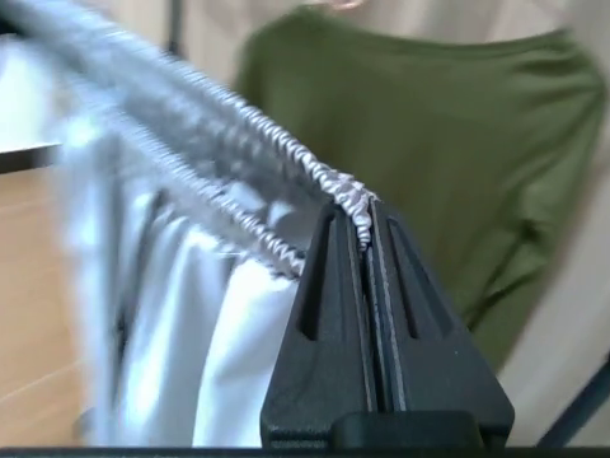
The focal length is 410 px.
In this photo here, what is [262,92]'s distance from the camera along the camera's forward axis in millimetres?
402

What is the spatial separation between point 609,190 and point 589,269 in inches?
4.47

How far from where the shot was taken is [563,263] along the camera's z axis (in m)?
0.561

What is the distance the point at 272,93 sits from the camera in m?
0.403

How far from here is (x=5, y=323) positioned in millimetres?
1153

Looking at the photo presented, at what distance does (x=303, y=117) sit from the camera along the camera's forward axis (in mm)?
412

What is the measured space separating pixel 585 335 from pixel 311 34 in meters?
0.555

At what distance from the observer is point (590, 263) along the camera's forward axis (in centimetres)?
53.7

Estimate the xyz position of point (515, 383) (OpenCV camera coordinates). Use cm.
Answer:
(35.6, 26.2, 68.2)

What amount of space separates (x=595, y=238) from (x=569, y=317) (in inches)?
5.12

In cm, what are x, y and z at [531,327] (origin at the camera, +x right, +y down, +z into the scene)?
(35.3, 15.4, 62.6)

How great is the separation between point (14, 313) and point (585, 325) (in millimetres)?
1348

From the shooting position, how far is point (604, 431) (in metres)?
0.622

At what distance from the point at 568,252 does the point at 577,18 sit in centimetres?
29.4

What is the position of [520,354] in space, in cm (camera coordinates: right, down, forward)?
(35.0, 20.3, 65.3)

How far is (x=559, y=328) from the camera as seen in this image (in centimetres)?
59.7

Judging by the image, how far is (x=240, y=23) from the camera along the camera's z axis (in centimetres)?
70.1
